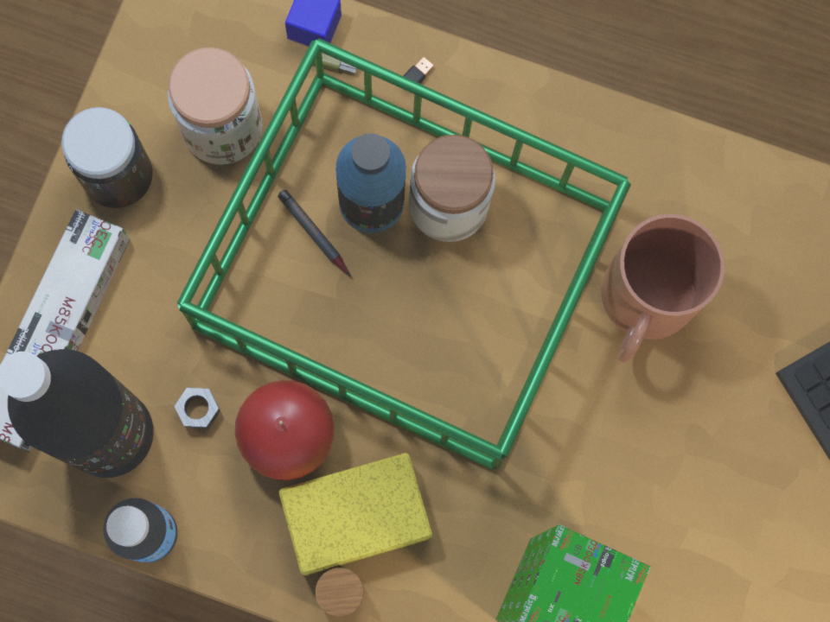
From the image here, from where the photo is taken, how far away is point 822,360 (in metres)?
1.216

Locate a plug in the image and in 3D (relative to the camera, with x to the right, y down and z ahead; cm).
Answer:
[419, 71], at (0.4, -21.4, 126.9)

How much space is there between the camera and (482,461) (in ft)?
3.926

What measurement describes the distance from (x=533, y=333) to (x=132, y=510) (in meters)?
0.374

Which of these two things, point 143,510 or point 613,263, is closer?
point 143,510

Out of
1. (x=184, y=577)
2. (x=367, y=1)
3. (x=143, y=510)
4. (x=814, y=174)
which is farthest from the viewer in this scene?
(x=367, y=1)

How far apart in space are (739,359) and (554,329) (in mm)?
192

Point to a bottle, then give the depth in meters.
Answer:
[76,411], 0.987 meters

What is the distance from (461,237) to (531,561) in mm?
296

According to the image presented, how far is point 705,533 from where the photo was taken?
3.936ft

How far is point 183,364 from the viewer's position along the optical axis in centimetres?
121.9

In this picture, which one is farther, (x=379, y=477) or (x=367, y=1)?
(x=367, y=1)

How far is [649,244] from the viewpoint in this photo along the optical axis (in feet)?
4.046

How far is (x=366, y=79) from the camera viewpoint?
1213mm

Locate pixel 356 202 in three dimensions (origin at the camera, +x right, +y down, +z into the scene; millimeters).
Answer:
(-48, -89, 1163)

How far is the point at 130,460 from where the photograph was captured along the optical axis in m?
1.162

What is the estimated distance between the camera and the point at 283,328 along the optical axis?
1227mm

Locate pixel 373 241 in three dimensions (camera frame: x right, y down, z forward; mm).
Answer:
(-37, -61, 1245)

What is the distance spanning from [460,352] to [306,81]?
0.921 feet
